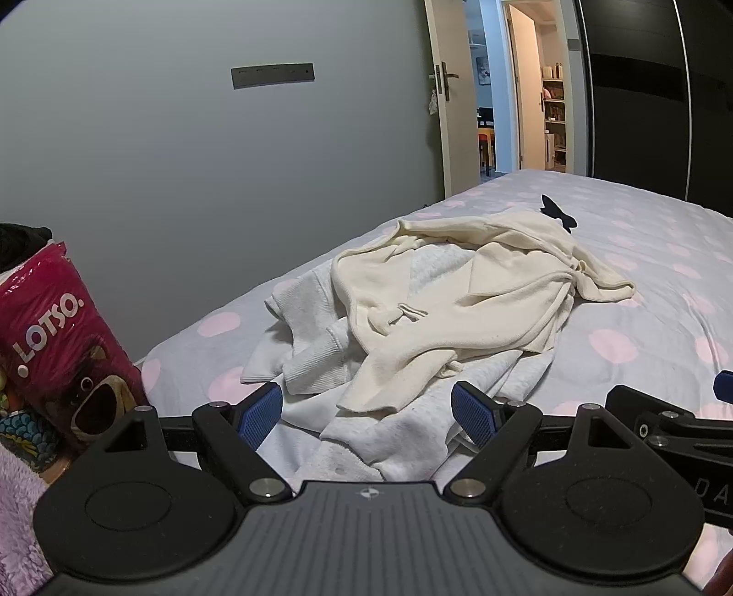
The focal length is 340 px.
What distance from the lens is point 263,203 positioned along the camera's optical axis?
1412mm

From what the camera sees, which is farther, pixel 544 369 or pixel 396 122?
pixel 396 122

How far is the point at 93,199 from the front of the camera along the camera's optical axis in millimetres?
883

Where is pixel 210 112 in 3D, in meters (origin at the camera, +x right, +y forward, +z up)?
(-0.624, 1.097, 0.770)

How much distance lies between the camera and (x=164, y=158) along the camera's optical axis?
1.040m

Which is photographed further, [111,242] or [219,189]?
[219,189]

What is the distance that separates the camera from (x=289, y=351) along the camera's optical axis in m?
0.422

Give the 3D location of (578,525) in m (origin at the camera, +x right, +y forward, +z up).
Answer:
(0.037, 0.043, -0.038)

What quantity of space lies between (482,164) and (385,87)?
8.123ft

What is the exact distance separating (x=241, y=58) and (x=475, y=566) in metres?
1.593

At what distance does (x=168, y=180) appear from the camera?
108.1 centimetres

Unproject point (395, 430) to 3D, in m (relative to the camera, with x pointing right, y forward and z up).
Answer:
(0.019, 0.235, -0.088)

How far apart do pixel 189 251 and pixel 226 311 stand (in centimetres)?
86.1

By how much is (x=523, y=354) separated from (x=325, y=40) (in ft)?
5.588

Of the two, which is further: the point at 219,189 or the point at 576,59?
the point at 576,59

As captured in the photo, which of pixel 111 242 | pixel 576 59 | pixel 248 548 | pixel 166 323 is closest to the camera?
pixel 248 548

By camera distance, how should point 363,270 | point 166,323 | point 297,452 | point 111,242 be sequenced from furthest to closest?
point 166,323 → point 111,242 → point 363,270 → point 297,452

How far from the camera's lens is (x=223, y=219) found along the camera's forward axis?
130.5 cm

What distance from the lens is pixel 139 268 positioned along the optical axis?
110.0 centimetres

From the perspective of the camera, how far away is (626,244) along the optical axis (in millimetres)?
619

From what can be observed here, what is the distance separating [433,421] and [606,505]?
18.8 centimetres

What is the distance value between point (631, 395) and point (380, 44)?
6.785 feet

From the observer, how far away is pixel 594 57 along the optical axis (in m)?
1.511
